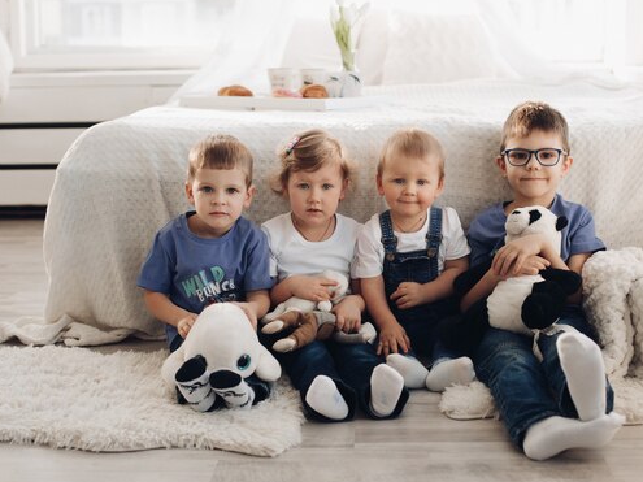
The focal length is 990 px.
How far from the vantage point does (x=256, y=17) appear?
12.7ft

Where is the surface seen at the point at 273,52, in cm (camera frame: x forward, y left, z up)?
(390, 19, 74)

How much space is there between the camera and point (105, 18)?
489 cm

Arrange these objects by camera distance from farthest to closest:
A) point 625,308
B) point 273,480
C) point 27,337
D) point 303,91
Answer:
point 303,91 → point 27,337 → point 625,308 → point 273,480

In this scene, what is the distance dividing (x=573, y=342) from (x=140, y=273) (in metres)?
1.09

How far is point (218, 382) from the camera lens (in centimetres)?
193

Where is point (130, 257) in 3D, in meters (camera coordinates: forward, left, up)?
(2.51, 0.48, -0.04)

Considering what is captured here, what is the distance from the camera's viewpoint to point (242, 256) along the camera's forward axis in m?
2.32

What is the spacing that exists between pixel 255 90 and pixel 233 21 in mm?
330

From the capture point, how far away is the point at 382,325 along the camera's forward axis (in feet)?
7.49

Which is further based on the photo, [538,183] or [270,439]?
[538,183]

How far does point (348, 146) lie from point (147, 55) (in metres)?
2.59

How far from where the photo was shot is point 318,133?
7.79 ft

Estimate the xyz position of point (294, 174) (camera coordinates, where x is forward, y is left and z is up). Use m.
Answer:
(2.35, 0.06, 0.16)

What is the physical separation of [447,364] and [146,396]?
2.11ft

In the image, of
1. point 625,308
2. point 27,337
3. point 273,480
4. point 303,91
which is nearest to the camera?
point 273,480

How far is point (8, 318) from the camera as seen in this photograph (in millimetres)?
2758

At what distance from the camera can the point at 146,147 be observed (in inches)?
98.8

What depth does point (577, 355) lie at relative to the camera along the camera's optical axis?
5.62 feet

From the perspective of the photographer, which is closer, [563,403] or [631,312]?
[563,403]

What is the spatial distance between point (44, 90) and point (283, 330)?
2.75 metres

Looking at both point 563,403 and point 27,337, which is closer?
point 563,403

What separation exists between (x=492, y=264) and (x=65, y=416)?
0.97 m
